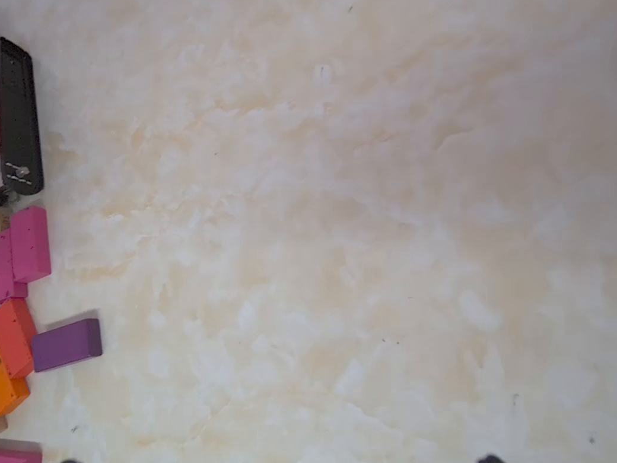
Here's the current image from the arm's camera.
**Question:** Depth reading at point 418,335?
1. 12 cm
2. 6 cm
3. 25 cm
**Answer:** 3. 25 cm

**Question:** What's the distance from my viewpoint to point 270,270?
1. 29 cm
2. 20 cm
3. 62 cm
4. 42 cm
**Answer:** 1. 29 cm

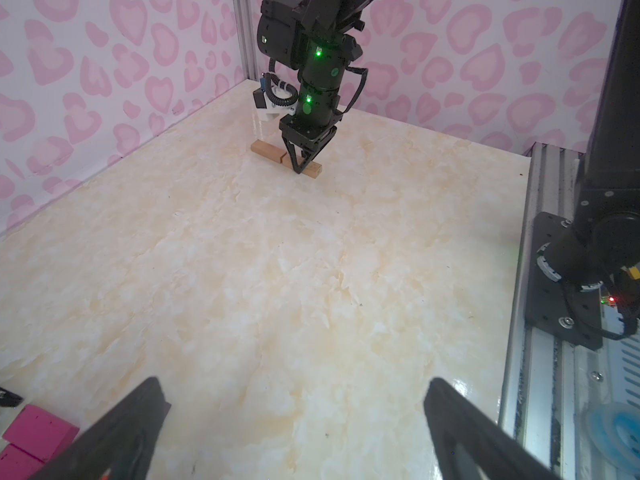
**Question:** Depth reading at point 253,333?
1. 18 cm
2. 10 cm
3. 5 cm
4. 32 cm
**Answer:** 4. 32 cm

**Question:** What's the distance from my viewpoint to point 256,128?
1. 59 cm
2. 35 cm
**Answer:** 1. 59 cm

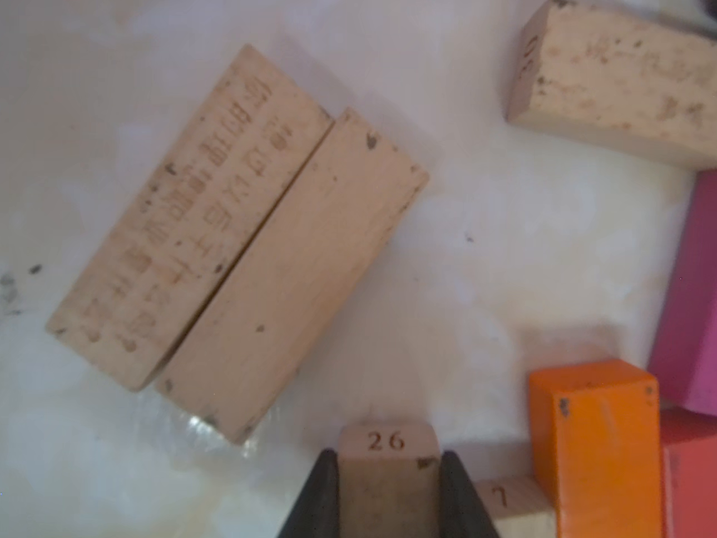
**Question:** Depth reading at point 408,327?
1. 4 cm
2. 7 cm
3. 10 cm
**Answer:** 3. 10 cm

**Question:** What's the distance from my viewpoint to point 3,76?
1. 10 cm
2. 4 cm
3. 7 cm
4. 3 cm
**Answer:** 1. 10 cm

